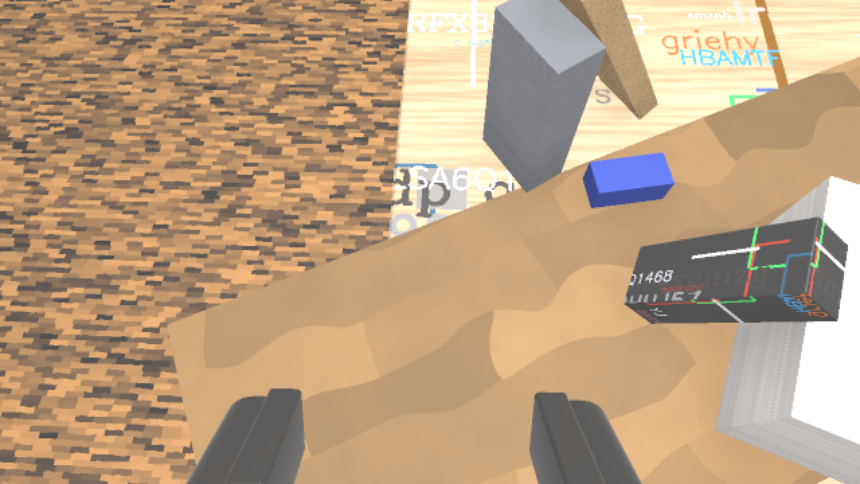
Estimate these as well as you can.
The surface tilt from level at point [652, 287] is 57 degrees.
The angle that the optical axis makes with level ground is 66 degrees.
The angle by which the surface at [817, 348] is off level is 0 degrees.
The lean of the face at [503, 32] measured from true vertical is 0 degrees.
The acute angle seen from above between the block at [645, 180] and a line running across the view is 7 degrees.
